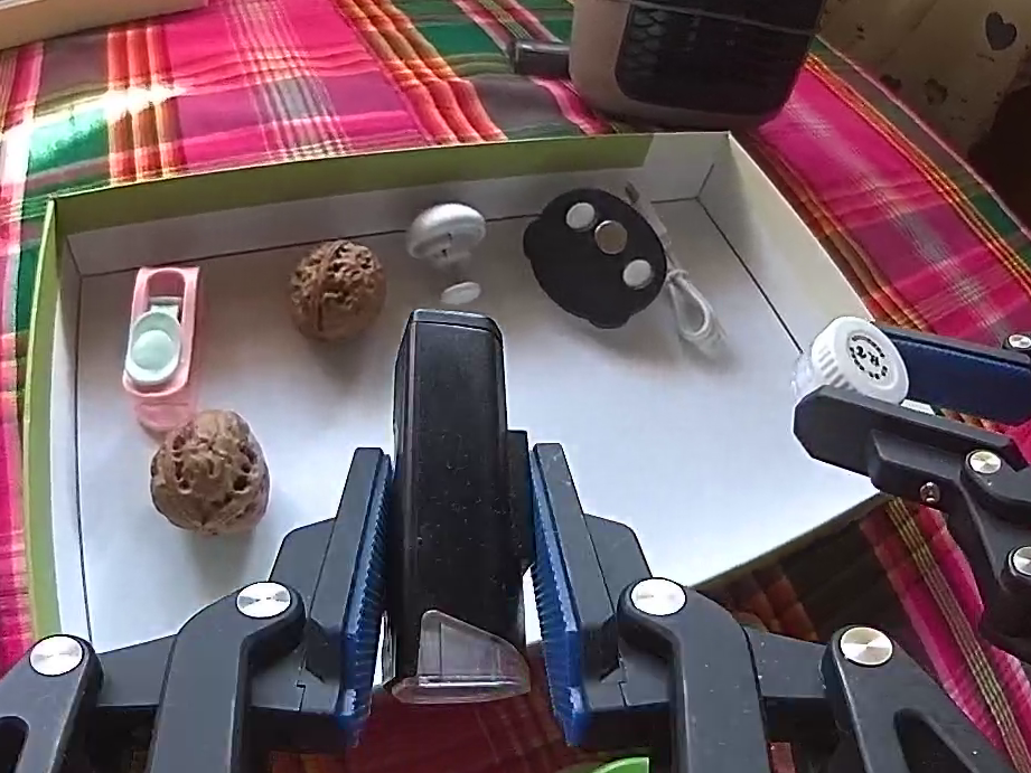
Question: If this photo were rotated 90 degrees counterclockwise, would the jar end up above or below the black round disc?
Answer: Above

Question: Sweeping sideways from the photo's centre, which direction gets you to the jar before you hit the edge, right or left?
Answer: Right

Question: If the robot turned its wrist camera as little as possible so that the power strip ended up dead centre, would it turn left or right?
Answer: Left

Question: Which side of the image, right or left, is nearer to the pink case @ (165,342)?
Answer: Left

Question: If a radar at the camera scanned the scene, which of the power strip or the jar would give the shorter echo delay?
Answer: The jar

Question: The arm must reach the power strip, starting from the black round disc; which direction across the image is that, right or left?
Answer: Left

